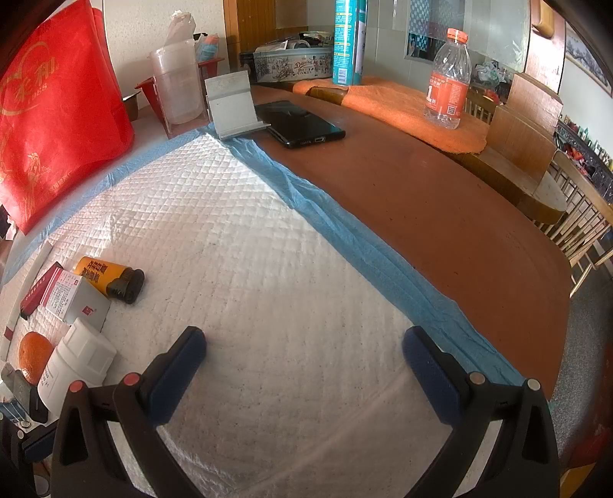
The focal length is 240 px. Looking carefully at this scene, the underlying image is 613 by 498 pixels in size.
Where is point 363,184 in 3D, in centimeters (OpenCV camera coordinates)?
(4.8, -5.9, 18.0)

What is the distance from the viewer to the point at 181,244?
14.4 cm

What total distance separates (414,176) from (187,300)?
0.21 meters

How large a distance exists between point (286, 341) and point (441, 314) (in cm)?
8.3

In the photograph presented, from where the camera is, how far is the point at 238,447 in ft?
0.25

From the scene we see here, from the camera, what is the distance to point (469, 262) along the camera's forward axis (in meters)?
0.13

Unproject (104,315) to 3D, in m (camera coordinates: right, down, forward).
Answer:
(-0.130, 0.038, 0.109)

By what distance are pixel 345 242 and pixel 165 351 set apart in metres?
0.12

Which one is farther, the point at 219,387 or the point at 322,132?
the point at 322,132

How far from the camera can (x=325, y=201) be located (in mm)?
163

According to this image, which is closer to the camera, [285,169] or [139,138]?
[285,169]

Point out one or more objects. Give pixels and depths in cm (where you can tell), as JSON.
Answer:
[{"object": "cookie tin", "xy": [291, 65], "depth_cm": 39.9}, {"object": "red bag", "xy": [58, 115]}, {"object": "brown table", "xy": [441, 215], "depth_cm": 16.0}, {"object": "spray can", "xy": [349, 42]}, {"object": "black phone", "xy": [303, 125], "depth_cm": 23.8}, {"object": "pill bottle", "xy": [77, 372]}]

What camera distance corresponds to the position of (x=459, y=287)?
0.12m

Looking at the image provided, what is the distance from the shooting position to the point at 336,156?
8.15 inches

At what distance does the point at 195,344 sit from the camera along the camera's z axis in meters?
0.09

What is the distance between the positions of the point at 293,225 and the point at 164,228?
9.8cm

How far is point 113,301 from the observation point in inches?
4.59

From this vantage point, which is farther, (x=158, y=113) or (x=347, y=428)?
(x=158, y=113)
